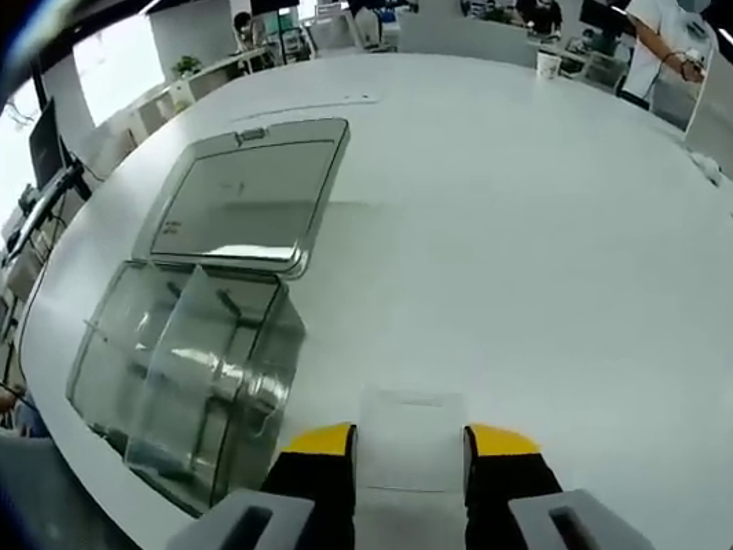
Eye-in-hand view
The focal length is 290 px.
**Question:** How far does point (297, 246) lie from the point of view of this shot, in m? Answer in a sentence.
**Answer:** From where the picture was taken, point (297, 246) is about 0.145 m away.

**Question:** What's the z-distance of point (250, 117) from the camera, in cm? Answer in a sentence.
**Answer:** From the lens, point (250, 117) is about 45.5 cm away.

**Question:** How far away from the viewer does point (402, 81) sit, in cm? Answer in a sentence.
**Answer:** The camera is separated from point (402, 81) by 49.2 cm.

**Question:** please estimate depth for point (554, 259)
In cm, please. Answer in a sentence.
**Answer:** Relative to the camera, point (554, 259) sits at a depth of 17.7 cm.

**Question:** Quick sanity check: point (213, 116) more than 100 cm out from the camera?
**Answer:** no

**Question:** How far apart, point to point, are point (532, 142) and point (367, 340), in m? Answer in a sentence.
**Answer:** The distance from point (532, 142) to point (367, 340) is 0.320 m.

